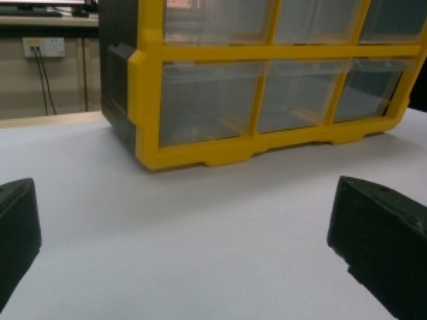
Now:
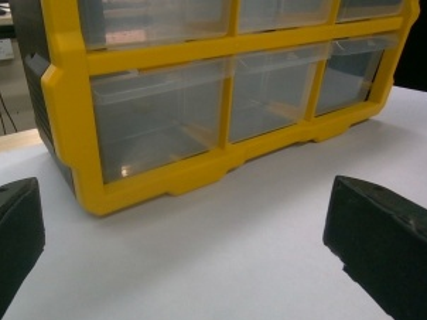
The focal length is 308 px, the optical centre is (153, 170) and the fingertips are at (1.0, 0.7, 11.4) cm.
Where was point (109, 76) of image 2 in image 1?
[175, 64]
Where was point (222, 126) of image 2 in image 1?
[253, 117]
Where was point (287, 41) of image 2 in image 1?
[313, 54]
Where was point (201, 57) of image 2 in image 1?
[243, 58]
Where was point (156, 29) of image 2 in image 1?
[208, 35]
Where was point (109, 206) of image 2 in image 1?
[159, 163]
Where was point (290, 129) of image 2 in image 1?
[310, 129]
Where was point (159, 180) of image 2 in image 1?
[199, 150]
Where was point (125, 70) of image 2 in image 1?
[186, 60]
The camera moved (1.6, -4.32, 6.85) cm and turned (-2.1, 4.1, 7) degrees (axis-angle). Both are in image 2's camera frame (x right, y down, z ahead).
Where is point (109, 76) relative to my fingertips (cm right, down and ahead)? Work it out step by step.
In image 1: (175, 64)
Lens distortion: small
Without the rotation = (175, 64) rotated by (2.1, -4.1, -7) degrees = (139, 51)
Disparity in x = 139 − 109 = 30 px
Pixels from centre = 139 − 153 = -14 px
Depth = (focal length × move right − pixels from centre × move ahead) ÷ disparity = (308 × 1.6 − (-14) × 6.85) ÷ 30 = (492.8 − (-95.9)) ÷ 30 = 588.7 ÷ 30 = 19.6 cm
Right of the camera = (x − centre x) × depth ÷ focal length = (109 − 153) × 19.6 ÷ 308 = -2.8 cm
Down from the camera = (y − centre y) × depth ÷ focal length = (76 − 170) × 19.6 ÷ 308 = -6.0 cm
From the fingertips = (right, down, depth) − fingertips = (-2.8, -6.0, 19.6) − (1.0, 0.7, 11.4) = (-3.8, -6.7, 8.2) cm
Would closing now pinch that exact spot? no
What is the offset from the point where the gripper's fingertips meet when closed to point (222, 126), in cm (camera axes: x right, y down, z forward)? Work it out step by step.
In image 1: (253, 117)
Lens distortion: small
Without the rotation = (253, 117) rotated by (2.1, -4.1, -7) degrees = (222, 96)
Disparity in y = 96 − 126 = -30 px
Pixels from centre = 96 − 170 = -74 px
Depth = (focal length × move down − pixels from centre × move ahead) ÷ disparity = (308 × (-4.32) − (-74) × 6.85) ÷ (-30) = (-1330.56 − (-506.9)) ÷ (-30) = -823.66 ÷ (-30) = 27.5 cm
Right of the camera = (x − centre x) × depth ÷ focal length = (222 − 153) × 27.5 ÷ 308 = 6.2 cm
Down from the camera = (y − centre y) × depth ÷ focal length = (126 − 170) × 27.5 ÷ 308 = -3.9 cm
From the fingertips = (right, down, depth) − fingertips = (6.2, -3.9, 27.5) − (1.0, 0.7, 11.4) = (5.2, -4.6, 16.1) cm
Would closing now pinch that exact spot? no
